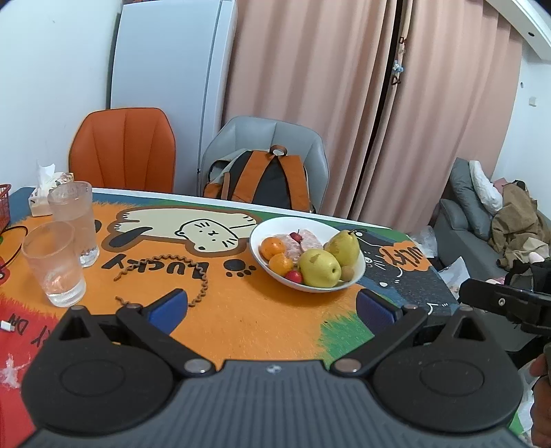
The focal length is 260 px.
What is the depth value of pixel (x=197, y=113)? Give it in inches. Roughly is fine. Roughly 41 inches.
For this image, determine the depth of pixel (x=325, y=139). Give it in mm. Roughly 1589 millimetres.
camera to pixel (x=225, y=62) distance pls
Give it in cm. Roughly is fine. Roughly 107 centimetres.
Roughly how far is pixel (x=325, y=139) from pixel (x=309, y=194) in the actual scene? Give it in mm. Roughly 844 millimetres.
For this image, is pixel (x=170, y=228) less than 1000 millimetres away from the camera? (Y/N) Y.
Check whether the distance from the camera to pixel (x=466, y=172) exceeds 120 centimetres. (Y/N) Y.
